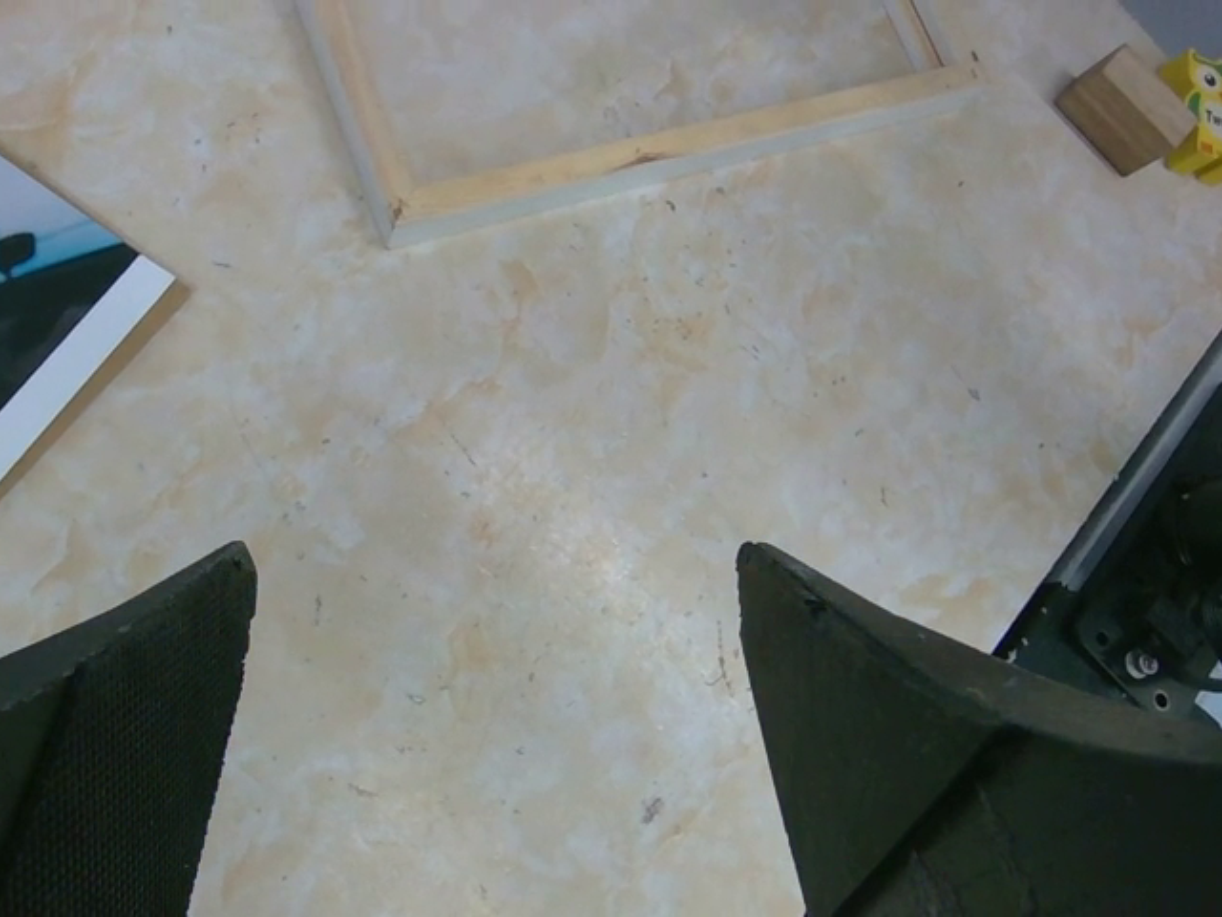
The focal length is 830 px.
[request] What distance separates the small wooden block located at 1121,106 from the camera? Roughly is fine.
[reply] 45 centimeters
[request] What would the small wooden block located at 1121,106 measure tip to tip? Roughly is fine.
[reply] 6 centimeters
